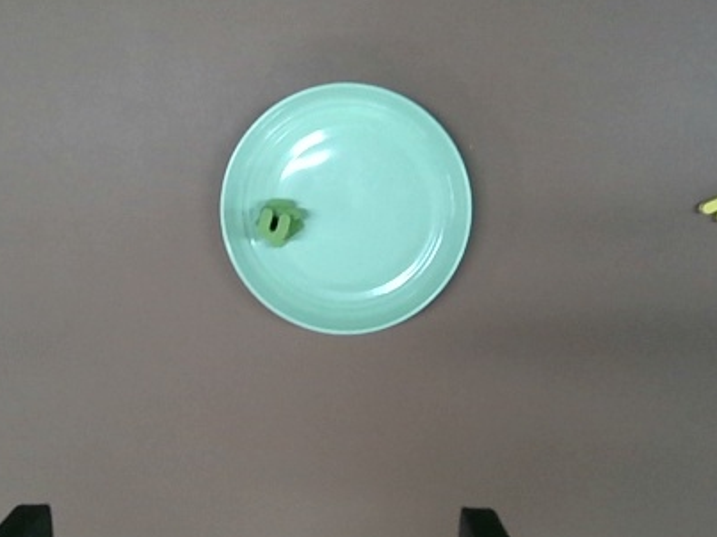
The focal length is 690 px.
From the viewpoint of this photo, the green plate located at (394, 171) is 565mm away.
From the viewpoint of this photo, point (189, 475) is 621mm away.
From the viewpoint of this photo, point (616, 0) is 541mm away.
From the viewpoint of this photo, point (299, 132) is 561mm away.
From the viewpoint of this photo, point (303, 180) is 569mm away.
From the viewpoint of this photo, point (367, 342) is 593mm away.
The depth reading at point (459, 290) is 582mm.
